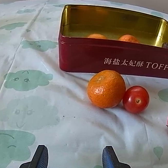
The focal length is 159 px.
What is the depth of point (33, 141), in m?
0.146
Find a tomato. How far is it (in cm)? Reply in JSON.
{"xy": [136, 99], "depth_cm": 15.5}
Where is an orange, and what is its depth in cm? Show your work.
Pixel: (106, 89)
Edge pixels: (88, 98), (124, 80)
Apparent size = √((124 − 88)² + (98 − 80)²) = 40 px
Physical size ≈ 4.2 cm
Depth = focal length × physical size / apparent size = 159 × 4.2 / 40 = 16.7 cm
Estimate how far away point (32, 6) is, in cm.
43.1
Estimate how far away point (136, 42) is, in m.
0.220
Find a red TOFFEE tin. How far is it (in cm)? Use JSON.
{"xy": [128, 62], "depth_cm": 20.2}
